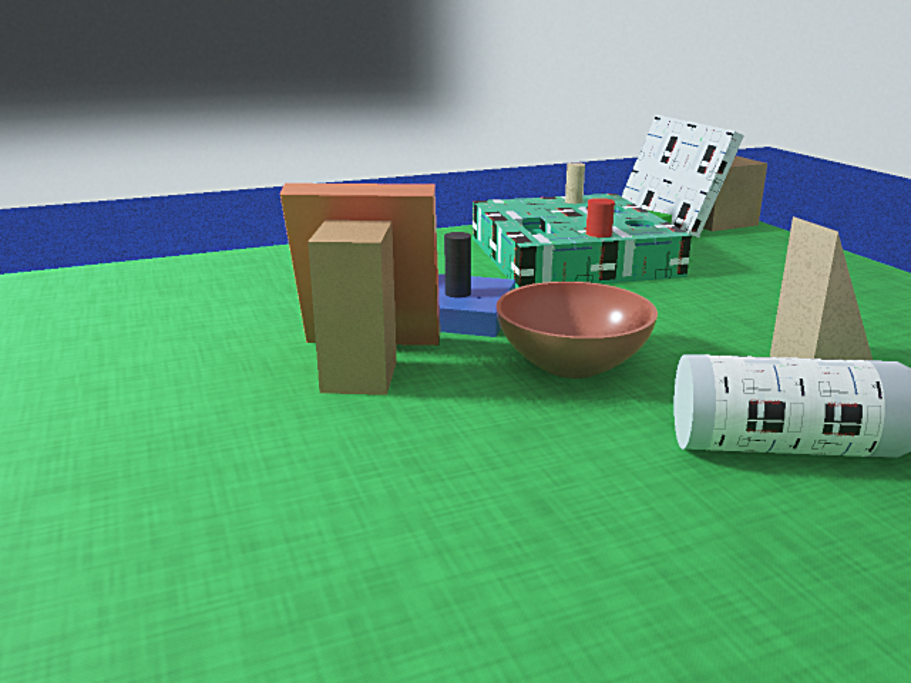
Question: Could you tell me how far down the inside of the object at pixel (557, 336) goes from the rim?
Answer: roughly 0.052m

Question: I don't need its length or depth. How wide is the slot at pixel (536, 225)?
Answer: roughly 0.033m

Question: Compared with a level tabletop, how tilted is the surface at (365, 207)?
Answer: roughly 73 deg

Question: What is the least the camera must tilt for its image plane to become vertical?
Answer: roughly 23 deg

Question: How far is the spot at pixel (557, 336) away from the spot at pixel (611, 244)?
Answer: roughly 0.300m

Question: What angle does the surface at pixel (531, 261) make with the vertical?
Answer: roughly 0 deg

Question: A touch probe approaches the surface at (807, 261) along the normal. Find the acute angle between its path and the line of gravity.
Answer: roughly 90 deg

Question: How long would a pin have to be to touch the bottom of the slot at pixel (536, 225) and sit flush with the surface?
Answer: roughly 0.014m

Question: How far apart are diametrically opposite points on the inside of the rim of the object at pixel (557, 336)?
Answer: roughly 0.131m

